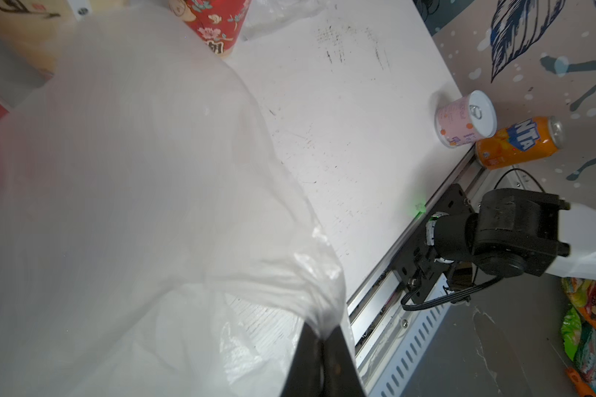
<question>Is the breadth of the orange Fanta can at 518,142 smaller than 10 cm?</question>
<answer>Yes</answer>
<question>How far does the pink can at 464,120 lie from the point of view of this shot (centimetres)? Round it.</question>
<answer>40 cm</answer>
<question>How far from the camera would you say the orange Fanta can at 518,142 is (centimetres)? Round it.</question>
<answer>41 cm</answer>
